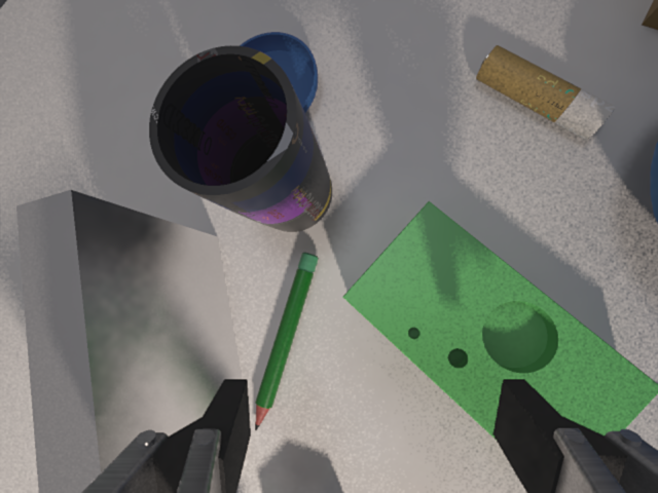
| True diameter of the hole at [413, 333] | 5 millimeters |
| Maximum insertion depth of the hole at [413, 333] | 6 millimeters |
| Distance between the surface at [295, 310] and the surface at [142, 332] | 79 millimeters |
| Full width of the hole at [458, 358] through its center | 9 millimeters |
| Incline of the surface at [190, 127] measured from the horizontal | 89 deg |
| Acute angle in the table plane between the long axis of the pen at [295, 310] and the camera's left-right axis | 73 deg |
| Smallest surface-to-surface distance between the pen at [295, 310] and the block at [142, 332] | 4 millimeters |
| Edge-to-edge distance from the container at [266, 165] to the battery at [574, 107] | 94 millimeters |
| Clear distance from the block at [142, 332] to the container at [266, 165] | 26 millimeters |
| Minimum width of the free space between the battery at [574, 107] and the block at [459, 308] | 75 millimeters |
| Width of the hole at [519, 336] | 31 millimeters |
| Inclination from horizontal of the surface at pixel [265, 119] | 88 deg |
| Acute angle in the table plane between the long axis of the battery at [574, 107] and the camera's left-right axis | 37 deg |
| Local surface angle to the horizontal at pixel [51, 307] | 0 deg |
